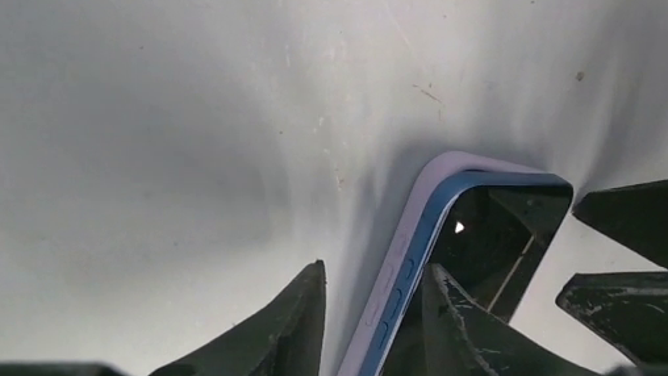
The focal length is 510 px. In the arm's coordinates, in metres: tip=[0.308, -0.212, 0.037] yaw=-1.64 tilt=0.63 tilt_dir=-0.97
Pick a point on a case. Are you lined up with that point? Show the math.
Case: pixel (376, 312)
Spot straight below the gripper: (338, 233)
Gap right in the image ~ 0.011 m
Gap up in the image ~ -0.034 m
Image right, in the arm's axes = (cos(yaw), sin(yaw)) = (cos(-1.64), sin(-1.64)) = (-0.069, -0.998)
Image up, in the arm's axes = (-sin(yaw), cos(yaw)) = (0.998, -0.069)
Move = gap right * image right + gap up * image up = 0.011 * (-0.069, -0.998) + (-0.034) * (0.998, -0.069) = (-0.035, -0.009) m
Goal = tip + move = (0.308, -0.212) + (-0.035, -0.009) = (0.273, -0.221) m
Length of the move = sqrt((-0.035)**2 + (-0.009)**2) = 0.036 m
Lined up (within 0.02 m)? 0.036 >= 0.02, so no
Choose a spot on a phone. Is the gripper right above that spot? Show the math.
Phone: pixel (505, 229)
Spot straight below the gripper: (338, 233)
Gap right in the image ~ 0.054 m
Gap up in the image ~ -0.005 m
Image right, in the arm's axes = (cos(yaw), sin(yaw)) = (cos(-1.64), sin(-1.64)) = (-0.069, -0.998)
Image up, in the arm's axes = (-sin(yaw), cos(yaw)) = (0.998, -0.069)
Move = gap right * image right + gap up * image up = 0.054 * (-0.069, -0.998) + (-0.005) * (0.998, -0.069) = (-0.009, -0.054) m
Goal = tip + move = (0.308, -0.212) + (-0.009, -0.054) = (0.299, -0.266) m
Length of the move = sqrt((-0.009)**2 + (-0.054)**2) = 0.055 m
Lined up (within 0.02 m)? 0.055 >= 0.02, so no
